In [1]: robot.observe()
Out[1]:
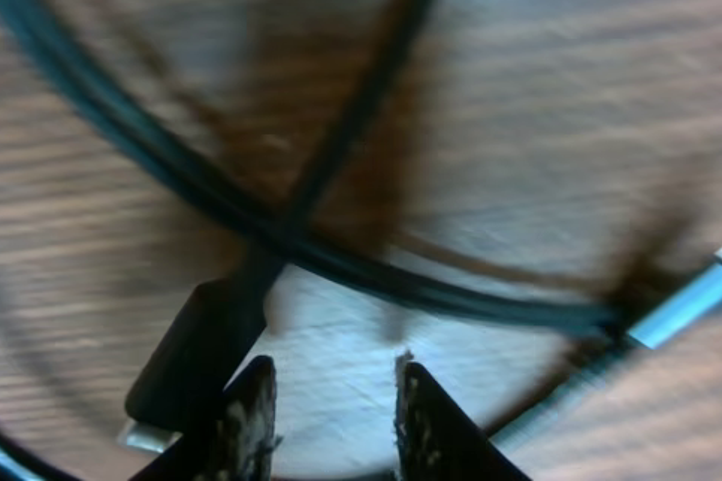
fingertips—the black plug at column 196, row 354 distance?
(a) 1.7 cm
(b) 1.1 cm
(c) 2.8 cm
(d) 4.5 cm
(c)
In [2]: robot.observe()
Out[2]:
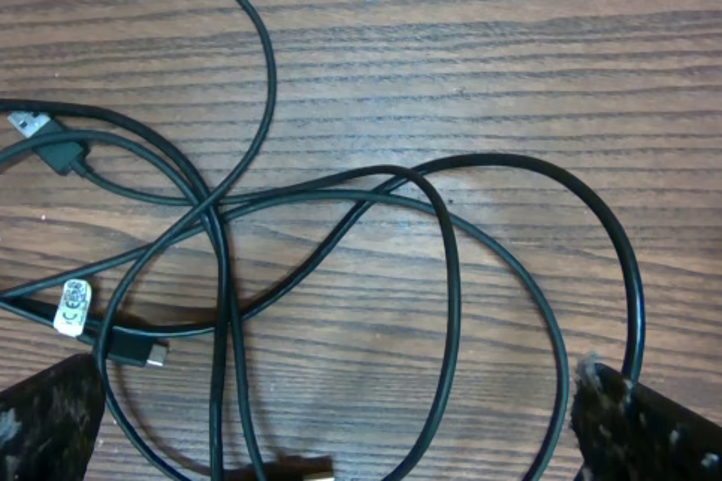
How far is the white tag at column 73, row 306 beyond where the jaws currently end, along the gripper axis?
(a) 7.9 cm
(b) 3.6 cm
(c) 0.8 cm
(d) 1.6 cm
(a)
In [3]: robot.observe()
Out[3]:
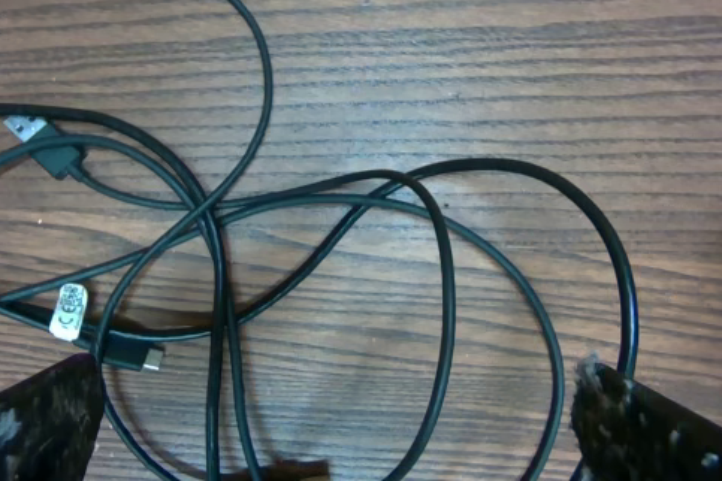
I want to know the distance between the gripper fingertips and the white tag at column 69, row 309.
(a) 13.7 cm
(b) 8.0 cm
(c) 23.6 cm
(a)
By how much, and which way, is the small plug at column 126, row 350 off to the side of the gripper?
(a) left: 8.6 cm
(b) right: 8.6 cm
(a)
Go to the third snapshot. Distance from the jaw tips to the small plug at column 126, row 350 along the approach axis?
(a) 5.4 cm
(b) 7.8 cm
(b)
